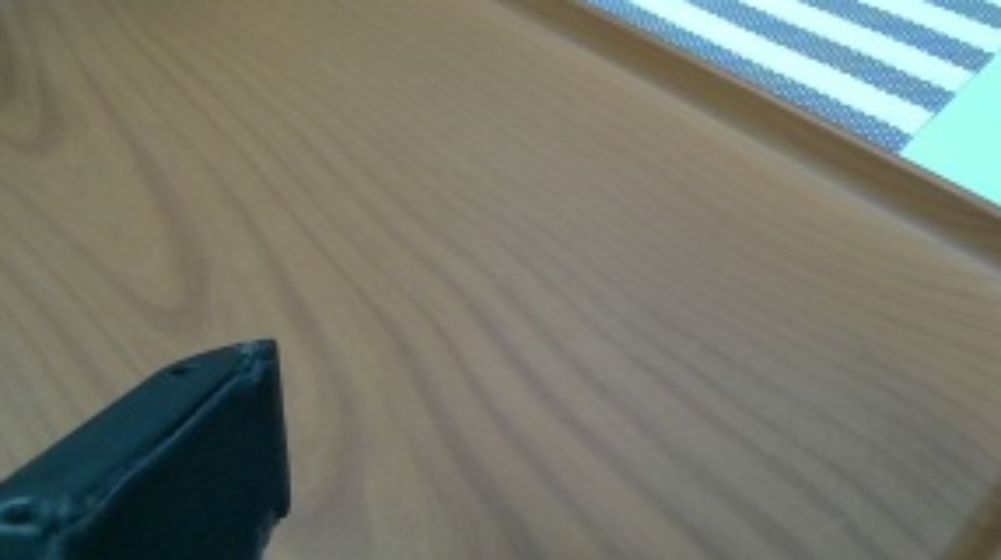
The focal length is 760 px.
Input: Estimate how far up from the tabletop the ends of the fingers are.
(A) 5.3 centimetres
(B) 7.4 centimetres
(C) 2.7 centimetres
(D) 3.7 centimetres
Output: (A) 5.3 centimetres
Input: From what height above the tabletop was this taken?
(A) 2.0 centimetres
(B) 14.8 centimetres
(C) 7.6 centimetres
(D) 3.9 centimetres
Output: (B) 14.8 centimetres
